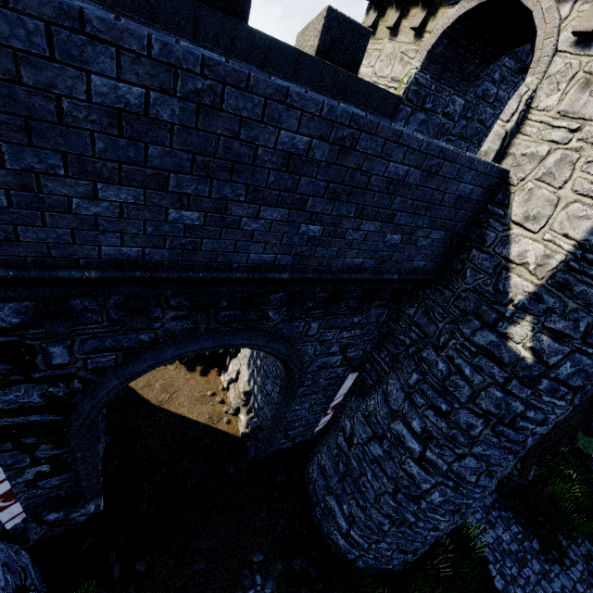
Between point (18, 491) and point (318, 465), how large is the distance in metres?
8.12

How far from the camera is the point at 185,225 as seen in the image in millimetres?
3791

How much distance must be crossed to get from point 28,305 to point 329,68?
24.1 feet

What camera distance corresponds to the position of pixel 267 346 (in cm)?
652

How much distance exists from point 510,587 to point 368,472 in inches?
288

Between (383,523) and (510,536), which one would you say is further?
(510,536)

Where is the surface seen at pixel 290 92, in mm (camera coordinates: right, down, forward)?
(-68, -2300, 3338)

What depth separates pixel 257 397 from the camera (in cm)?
1088

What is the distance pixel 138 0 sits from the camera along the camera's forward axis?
4852 millimetres

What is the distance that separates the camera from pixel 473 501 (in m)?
6.99

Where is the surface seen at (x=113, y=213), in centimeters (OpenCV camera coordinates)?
(-207, -94, 335)

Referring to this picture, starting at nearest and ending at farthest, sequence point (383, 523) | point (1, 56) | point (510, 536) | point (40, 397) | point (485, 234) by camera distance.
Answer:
point (1, 56) → point (40, 397) → point (485, 234) → point (383, 523) → point (510, 536)

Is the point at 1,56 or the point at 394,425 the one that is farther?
the point at 394,425

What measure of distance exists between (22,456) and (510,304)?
1009 centimetres

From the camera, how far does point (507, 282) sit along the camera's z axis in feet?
19.6

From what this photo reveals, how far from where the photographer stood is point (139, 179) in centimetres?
325

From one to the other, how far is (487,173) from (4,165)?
7.04m

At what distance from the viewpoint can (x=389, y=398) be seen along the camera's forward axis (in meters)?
8.05

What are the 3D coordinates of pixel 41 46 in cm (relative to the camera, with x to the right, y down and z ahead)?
(-205, -200, 238)

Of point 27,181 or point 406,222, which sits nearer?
point 27,181

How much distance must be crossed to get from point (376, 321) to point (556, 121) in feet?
17.7

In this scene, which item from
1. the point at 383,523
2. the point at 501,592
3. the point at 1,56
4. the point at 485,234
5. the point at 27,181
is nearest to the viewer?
the point at 1,56

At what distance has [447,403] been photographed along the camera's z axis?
22.1 feet
